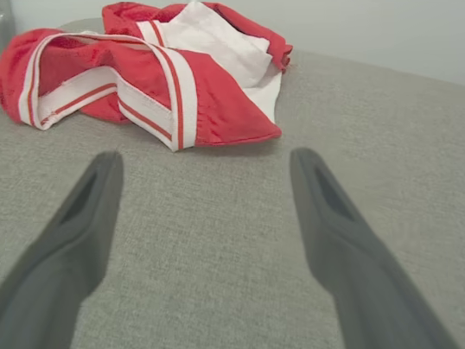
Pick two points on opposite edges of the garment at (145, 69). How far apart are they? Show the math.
Actual size ≈ 22.1 cm
Edges: (4, 50), (280, 88)
Size in pixels = √((280 - 4)² + (88 - 50)²) = 279 px
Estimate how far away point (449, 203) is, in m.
0.286
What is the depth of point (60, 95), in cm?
31.8
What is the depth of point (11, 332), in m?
0.062
